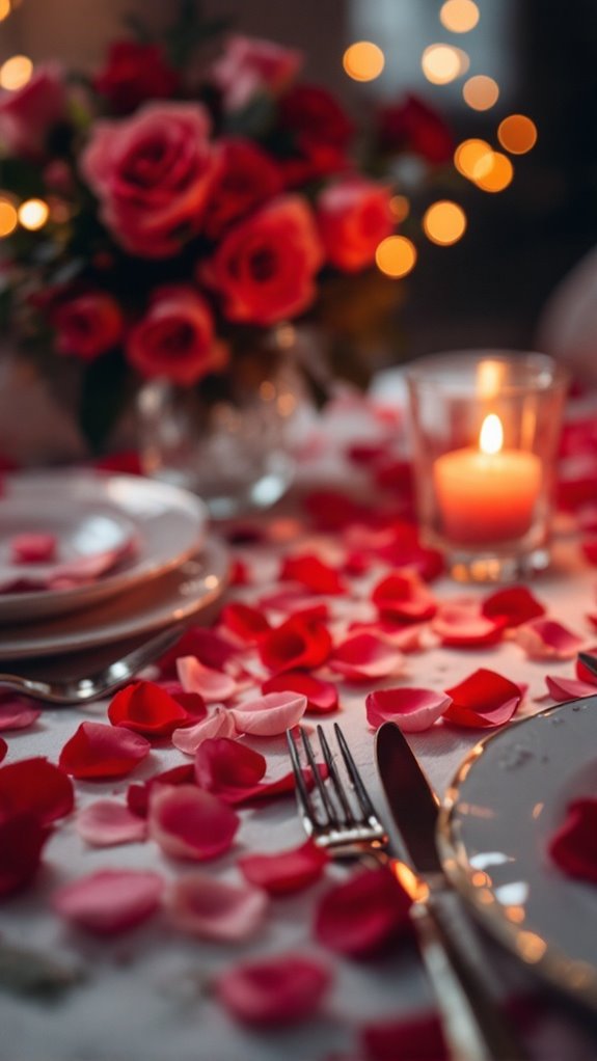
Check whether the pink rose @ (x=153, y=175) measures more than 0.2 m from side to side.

no

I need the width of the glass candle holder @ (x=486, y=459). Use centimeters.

I'd say 6.1 cm.

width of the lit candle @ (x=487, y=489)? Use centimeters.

Probably around 4.7 cm.

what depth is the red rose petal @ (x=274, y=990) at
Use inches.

Its depth is about 17.9 in.

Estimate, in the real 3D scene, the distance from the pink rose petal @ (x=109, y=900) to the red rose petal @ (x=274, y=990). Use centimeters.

Around 5.9 cm, point to point.

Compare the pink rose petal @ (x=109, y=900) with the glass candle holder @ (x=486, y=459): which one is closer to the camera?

The pink rose petal.

